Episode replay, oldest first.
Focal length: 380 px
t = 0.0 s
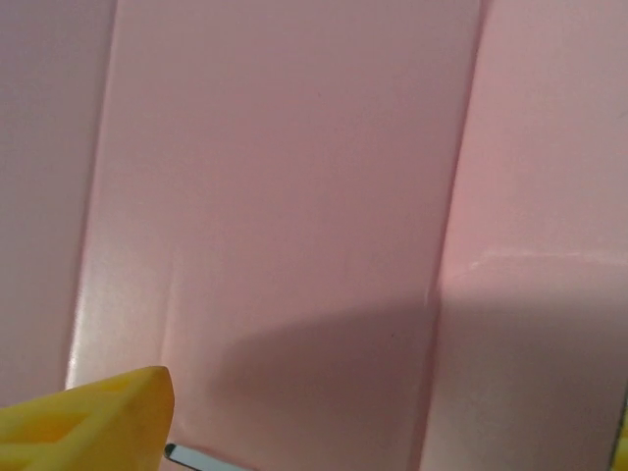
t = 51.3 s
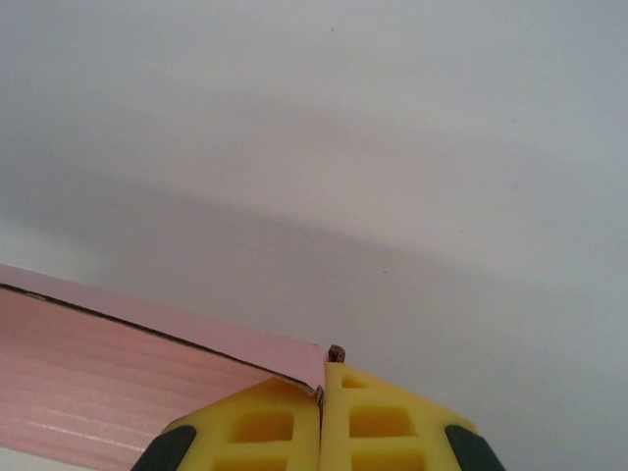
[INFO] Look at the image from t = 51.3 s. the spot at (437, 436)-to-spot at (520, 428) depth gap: 5.0 inches
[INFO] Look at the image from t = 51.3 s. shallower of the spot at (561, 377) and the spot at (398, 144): the spot at (561, 377)
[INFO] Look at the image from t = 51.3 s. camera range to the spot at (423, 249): 9.0 inches
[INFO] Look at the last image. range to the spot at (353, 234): 9.2 inches
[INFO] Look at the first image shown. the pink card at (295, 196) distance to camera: 3.8 inches
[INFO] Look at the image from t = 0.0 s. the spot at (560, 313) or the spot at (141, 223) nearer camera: the spot at (560, 313)
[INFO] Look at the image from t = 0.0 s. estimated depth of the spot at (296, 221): 3.8 inches
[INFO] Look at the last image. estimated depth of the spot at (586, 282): 8.7 inches
